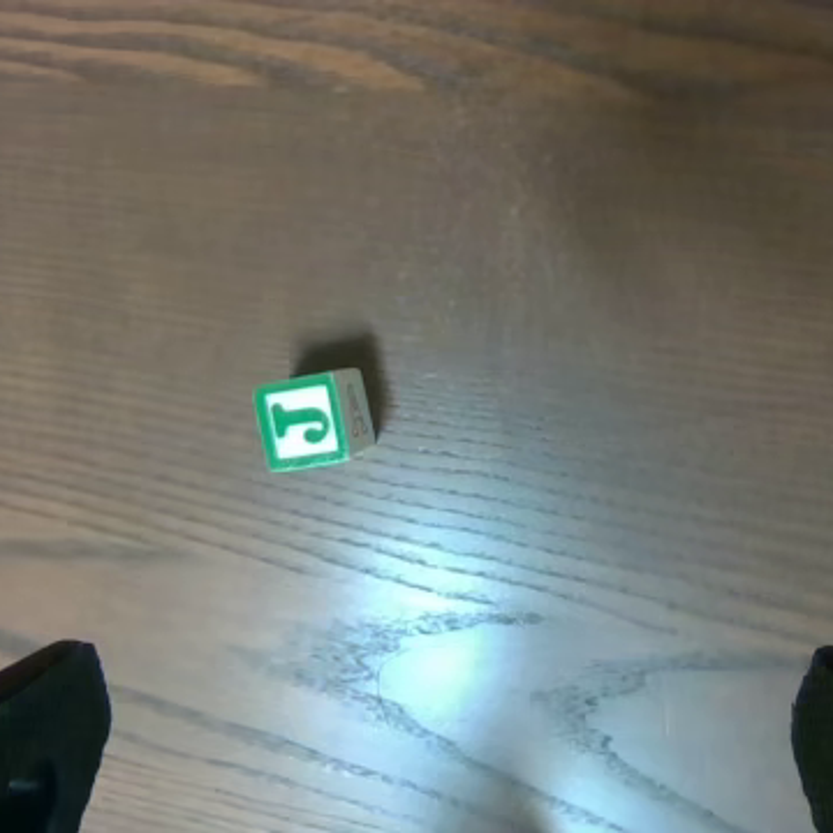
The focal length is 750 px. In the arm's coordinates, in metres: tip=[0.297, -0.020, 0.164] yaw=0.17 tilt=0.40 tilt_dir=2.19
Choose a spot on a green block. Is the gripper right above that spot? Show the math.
Green block: at (315, 429)
Going straight down, the gripper lands at: (529, 467)
Offset right in the image ≈ -0.068 m
Offset up in the image ≈ 0.015 m
Image right, in the arm's axes = (cos(yaw), sin(yaw)) = (cos(0.17), sin(0.17)) = (0.986, 0.169)
Image up, in the arm's axes = (-sin(yaw), cos(yaw)) = (-0.169, 0.986)
Move = offset right × image right + offset up × image up = -0.068 × (0.986, 0.169) + 0.015 × (-0.169, 0.986) = (-0.070, 0.003) m
Target = tip + move = (0.297, -0.020) + (-0.070, 0.003) = (0.227, -0.017) m
Distance to move = √((-0.070)² + 0.003²) = 0.070 m
Lined up (within 0.02 m)? 0.070 ≥ 0.02, so no
